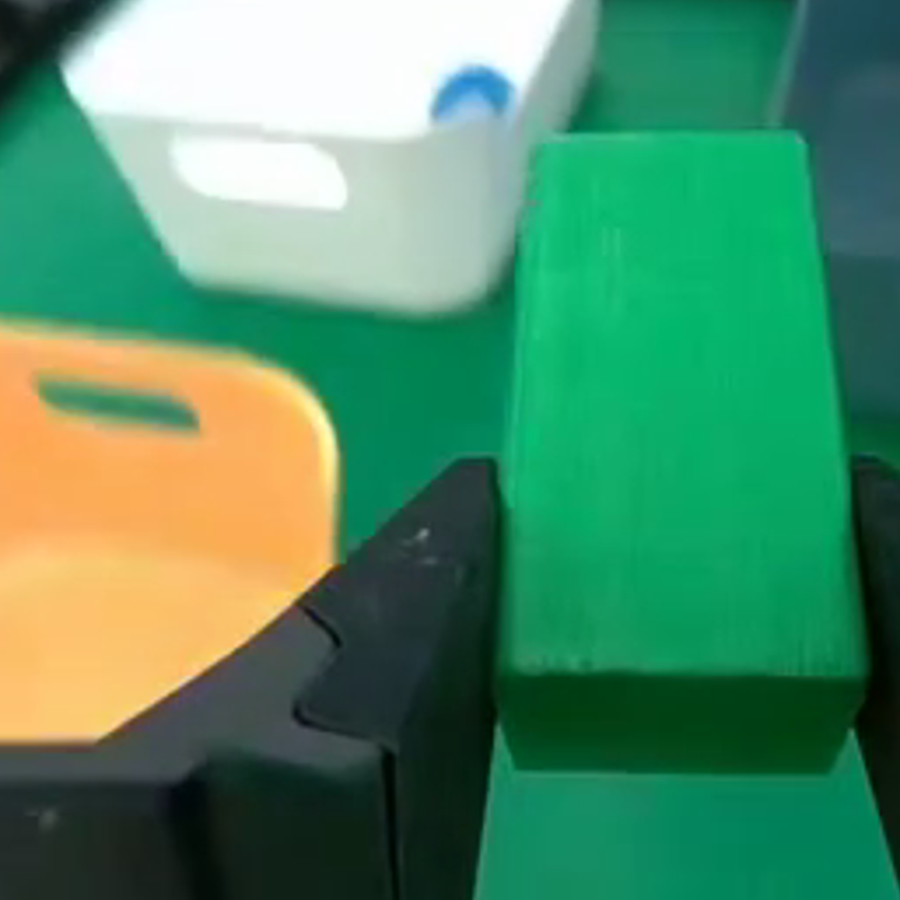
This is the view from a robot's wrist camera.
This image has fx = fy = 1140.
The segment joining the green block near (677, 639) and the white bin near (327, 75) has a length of 405 mm.
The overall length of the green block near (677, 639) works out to 61 mm.
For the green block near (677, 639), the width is 29 mm.
